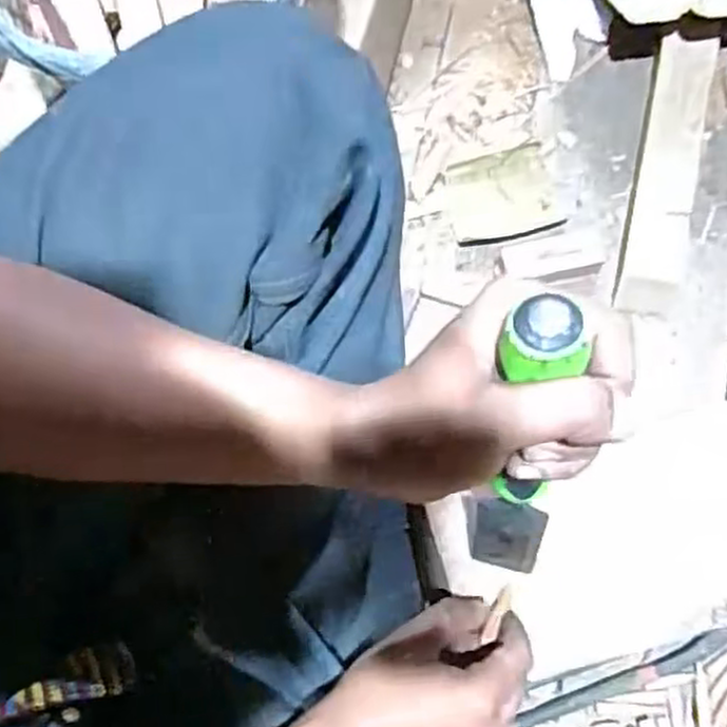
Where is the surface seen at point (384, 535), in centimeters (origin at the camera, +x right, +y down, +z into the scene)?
(1.5, 12.0, 53.9)

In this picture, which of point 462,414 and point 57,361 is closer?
point 462,414

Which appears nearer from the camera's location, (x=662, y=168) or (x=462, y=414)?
(x=462, y=414)

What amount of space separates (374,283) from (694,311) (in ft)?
1.510

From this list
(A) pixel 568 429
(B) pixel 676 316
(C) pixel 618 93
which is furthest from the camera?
(C) pixel 618 93

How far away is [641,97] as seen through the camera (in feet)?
2.781

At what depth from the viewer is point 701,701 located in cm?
62.5

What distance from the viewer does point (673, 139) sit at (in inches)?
30.80

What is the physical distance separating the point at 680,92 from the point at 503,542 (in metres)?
0.554

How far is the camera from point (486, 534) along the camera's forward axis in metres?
0.433

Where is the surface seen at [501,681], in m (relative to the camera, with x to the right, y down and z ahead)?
(0.073, 0.168, 0.401)

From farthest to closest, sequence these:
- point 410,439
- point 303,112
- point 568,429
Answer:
point 303,112
point 410,439
point 568,429

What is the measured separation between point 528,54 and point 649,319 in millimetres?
313

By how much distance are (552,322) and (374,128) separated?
0.140 meters

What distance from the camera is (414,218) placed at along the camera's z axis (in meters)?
0.803

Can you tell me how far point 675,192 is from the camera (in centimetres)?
76.4

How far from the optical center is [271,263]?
1.182 feet

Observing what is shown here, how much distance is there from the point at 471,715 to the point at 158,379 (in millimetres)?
233

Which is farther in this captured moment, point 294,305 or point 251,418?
point 294,305

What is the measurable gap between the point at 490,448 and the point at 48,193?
23.7 cm

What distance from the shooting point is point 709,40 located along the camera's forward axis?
0.812 m

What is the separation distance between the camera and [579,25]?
0.856 metres

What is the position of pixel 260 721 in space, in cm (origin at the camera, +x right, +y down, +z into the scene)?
(-5.9, 20.6, 43.1)
